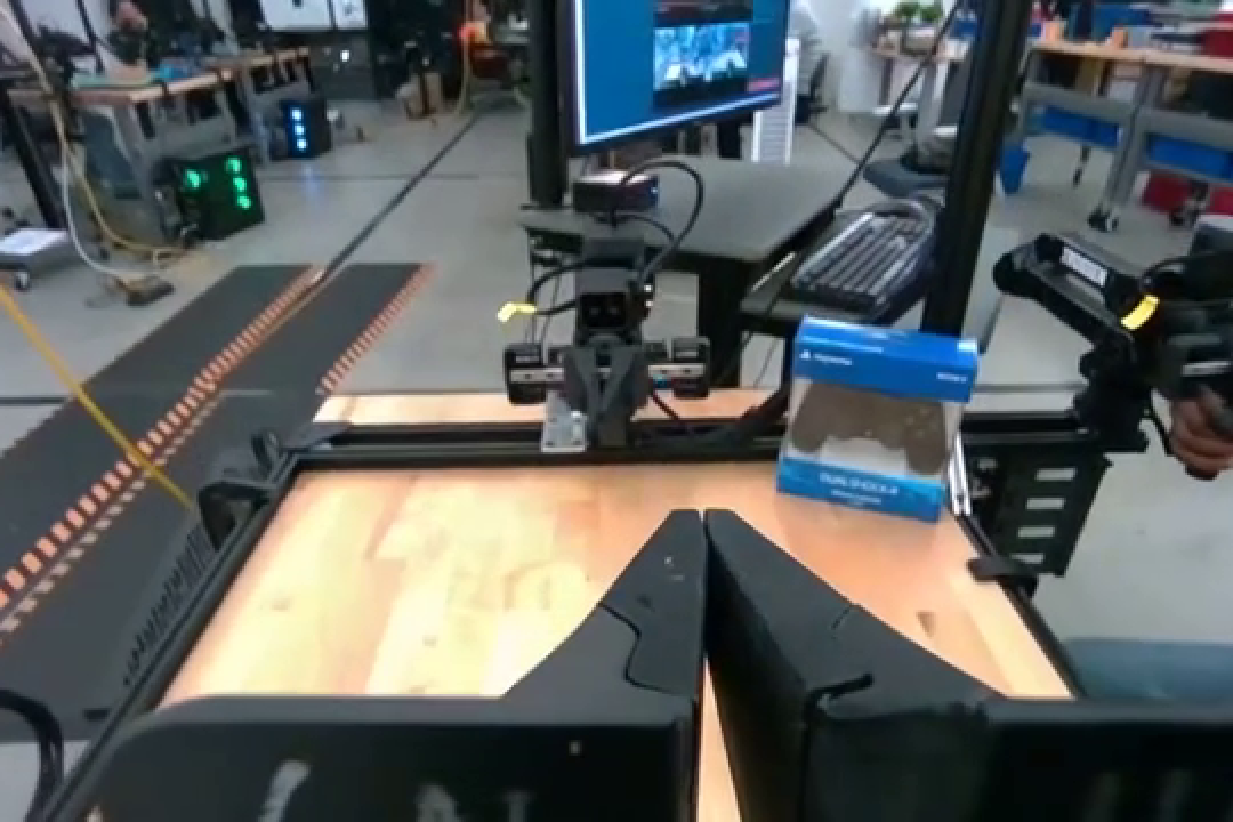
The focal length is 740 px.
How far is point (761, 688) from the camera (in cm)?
7.3
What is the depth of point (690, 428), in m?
0.903
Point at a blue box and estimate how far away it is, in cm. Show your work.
Pixel: (882, 377)
Endpoints: (860, 506), (889, 329)
Size in the image = √((889 - 860)² + (506 - 329)²) = 179 px
Actual size ≈ 19.2 cm
Depth = focal length × actual size / size in the image = 740 × 19.2 / 179 = 79.4 cm
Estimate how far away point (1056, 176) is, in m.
5.461
